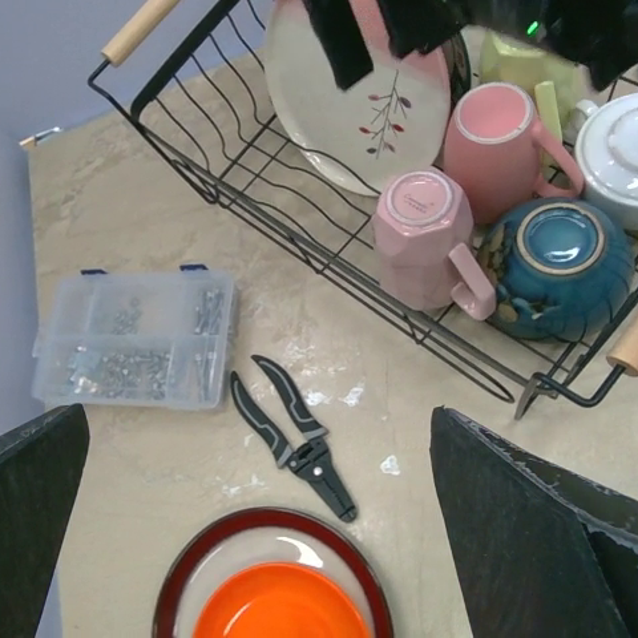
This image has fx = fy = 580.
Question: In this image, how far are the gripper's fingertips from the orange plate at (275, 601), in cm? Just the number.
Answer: 38.2

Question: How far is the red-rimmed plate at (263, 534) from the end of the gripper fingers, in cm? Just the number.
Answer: 38.4

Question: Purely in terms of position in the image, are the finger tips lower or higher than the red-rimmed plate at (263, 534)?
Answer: higher

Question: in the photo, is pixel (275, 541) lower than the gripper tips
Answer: yes

